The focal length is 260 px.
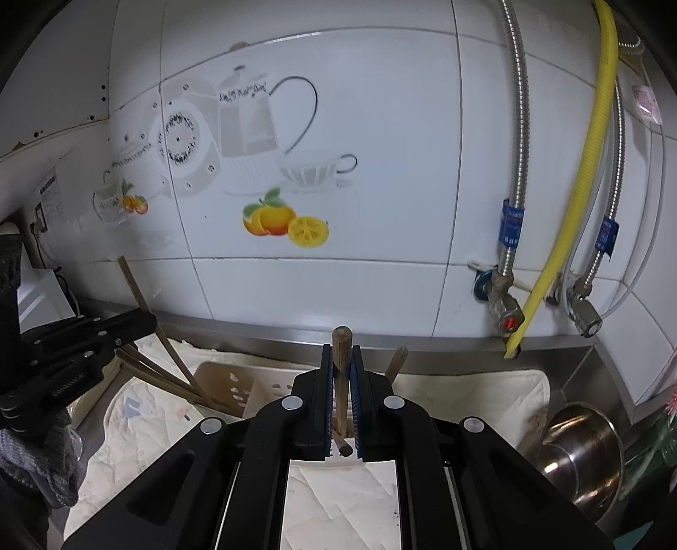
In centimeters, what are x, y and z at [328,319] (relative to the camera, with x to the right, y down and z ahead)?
(-1.2, 4.2, 34.4)

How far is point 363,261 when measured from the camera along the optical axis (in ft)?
0.95

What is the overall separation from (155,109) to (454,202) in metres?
0.37

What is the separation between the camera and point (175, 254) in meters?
0.32

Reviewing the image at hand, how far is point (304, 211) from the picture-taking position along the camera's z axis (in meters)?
0.27

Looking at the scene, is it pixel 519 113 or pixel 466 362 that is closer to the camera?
pixel 519 113

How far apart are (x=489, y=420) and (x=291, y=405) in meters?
0.38

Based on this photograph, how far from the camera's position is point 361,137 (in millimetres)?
214

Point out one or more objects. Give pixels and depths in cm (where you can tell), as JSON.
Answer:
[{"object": "yellow hose", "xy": [567, 237]}, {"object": "holder", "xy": [236, 381], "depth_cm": 28.1}]

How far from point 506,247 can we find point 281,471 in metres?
0.25

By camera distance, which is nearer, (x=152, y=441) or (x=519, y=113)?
(x=519, y=113)

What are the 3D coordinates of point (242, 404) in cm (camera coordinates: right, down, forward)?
(-12.4, 15.2, 29.9)

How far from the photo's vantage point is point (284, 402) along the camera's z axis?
7.8 cm

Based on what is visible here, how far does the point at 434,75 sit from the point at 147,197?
0.38 metres

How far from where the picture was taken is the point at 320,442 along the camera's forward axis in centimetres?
6.5

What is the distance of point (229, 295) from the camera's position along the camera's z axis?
349 mm

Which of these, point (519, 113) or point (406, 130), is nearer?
point (519, 113)

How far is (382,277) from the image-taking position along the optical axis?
11.64 inches
